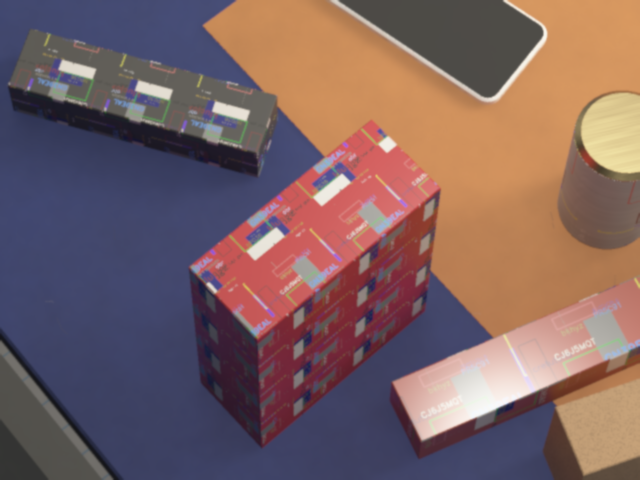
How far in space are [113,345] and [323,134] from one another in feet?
0.704

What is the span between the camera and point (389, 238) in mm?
1507

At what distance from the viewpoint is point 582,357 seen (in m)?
1.641

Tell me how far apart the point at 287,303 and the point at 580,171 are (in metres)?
0.258

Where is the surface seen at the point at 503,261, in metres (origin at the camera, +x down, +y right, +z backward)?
(0.015, 0.127, -1.710)

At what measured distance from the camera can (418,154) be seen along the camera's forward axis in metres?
1.741

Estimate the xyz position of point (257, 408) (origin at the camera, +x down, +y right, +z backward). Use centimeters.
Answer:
(10.8, -4.0, -158.6)

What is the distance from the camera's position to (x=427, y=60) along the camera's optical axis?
1761mm

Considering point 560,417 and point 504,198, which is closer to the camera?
point 560,417

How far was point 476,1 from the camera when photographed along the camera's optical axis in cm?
178.1

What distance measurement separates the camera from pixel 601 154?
160.8 centimetres

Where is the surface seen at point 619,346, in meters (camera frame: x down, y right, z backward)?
(0.071, 0.200, -1.645)

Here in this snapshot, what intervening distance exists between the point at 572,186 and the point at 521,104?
0.120 metres

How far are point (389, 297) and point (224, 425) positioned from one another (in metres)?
0.151

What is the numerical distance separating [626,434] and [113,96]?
0.431 metres

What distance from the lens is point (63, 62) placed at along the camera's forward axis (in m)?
1.723

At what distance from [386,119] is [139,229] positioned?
0.632 ft

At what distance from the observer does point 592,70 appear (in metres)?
1.769

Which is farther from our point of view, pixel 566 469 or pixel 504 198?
pixel 504 198

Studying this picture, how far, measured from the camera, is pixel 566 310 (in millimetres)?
1654
